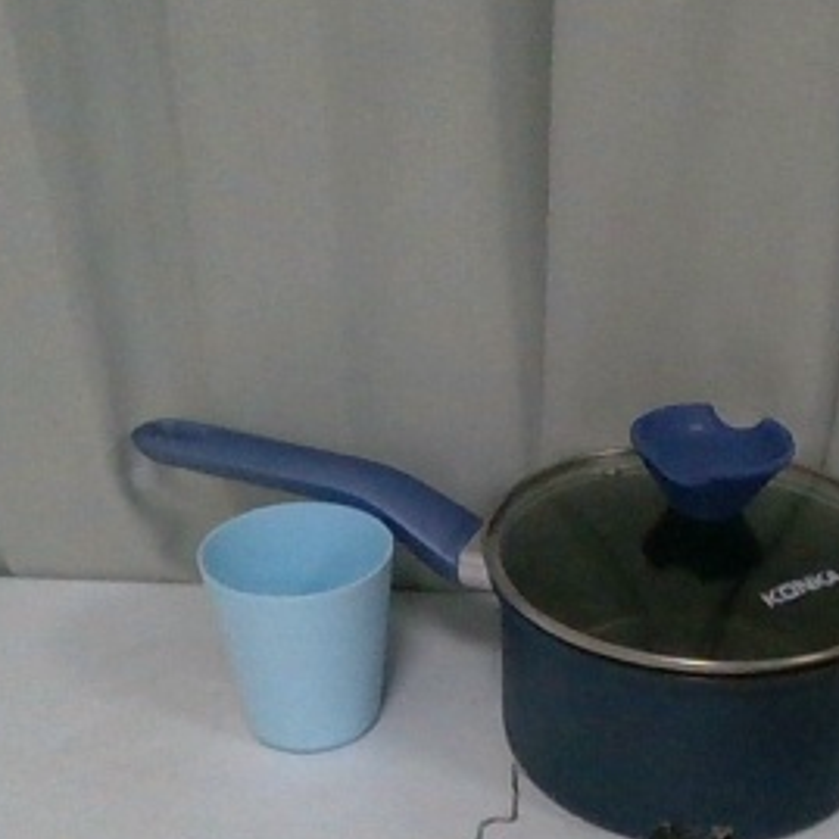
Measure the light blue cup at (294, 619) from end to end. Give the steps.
True span ≈ 10.3 cm
Opposite edges: (294, 503), (294, 750)
Span in pixels = 750 − 503 = 247 px
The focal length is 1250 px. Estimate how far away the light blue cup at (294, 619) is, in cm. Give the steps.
Distance = focal length × true span ÷ span in pixels = 1250 × 10.3 ÷ 247 = 52.1 cm
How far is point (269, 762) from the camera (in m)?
0.518
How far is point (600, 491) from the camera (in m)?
0.523
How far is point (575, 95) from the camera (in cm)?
46.8
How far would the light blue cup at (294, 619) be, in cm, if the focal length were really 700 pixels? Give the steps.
Distance = focal length × true span ÷ span in pixels = 700 × 10.3 ÷ 247 = 29.2 cm
